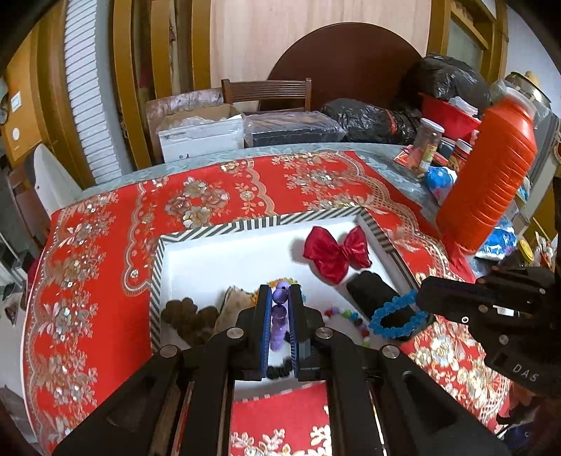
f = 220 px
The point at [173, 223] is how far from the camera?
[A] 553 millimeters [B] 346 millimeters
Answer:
B
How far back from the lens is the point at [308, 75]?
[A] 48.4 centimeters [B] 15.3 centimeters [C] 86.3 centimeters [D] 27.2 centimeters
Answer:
C
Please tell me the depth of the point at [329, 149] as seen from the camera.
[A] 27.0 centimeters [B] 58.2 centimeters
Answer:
B
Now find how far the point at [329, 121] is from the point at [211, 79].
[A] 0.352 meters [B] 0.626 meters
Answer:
B
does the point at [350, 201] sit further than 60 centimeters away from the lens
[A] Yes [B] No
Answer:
B
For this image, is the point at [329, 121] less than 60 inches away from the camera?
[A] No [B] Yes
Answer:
B
